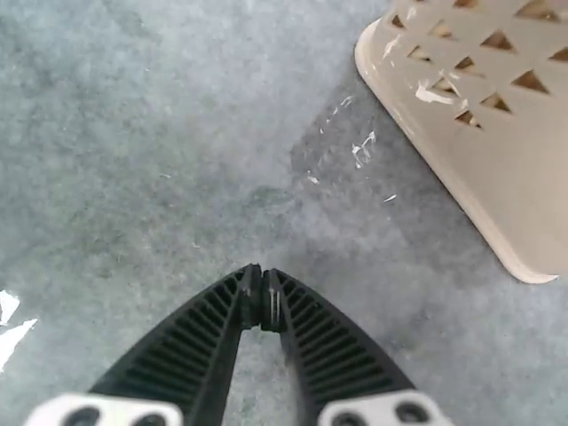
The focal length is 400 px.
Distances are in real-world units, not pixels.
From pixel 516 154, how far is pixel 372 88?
7.1 centimetres

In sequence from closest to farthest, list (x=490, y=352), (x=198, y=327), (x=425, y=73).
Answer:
(x=198, y=327), (x=425, y=73), (x=490, y=352)

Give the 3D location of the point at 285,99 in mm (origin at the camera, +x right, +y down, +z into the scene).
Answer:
(-3, -51, 178)

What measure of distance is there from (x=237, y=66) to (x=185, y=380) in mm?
136

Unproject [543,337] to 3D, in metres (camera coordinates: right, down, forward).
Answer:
(0.115, 0.057, 0.184)

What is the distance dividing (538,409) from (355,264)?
4.17 inches

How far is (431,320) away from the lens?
17.6cm

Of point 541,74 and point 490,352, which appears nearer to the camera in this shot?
point 541,74

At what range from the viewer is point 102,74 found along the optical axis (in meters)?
0.17

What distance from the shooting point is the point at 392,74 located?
0.570 feet

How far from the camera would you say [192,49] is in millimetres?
173

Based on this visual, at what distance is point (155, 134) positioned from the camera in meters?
0.17

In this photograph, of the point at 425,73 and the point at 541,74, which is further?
the point at 425,73

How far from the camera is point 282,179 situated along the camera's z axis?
0.567ft

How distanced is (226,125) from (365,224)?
7.4 cm

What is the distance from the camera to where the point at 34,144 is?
0.16 m

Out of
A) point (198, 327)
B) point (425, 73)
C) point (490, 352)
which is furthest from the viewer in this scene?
point (490, 352)

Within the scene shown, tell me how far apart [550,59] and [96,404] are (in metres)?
0.14

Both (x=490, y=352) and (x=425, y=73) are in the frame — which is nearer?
(x=425, y=73)

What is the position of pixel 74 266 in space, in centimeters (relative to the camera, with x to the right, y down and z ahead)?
(-8.3, 2.0, 15.3)

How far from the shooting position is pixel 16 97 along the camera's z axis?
157 mm

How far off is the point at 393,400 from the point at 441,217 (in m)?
0.12

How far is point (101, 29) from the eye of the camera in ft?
0.55
